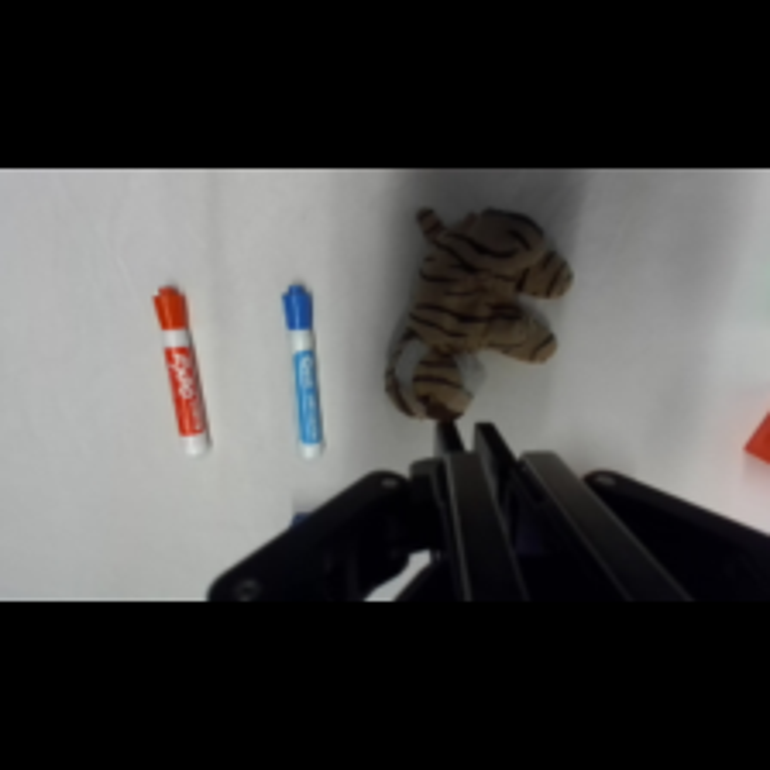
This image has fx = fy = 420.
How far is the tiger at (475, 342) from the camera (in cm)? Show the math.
Physical span ≈ 12.0 cm
Endpoints: (461, 415), (502, 210)
Apparent span = sqrt((502 - 461)^2 + (415 - 210)^2) = 209 px
Depth = focal length * physical span / apparent span = 420 * 12.0 / 209 = 24.1 cm
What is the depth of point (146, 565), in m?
0.352
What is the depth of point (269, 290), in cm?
29.1
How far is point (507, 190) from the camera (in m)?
0.268
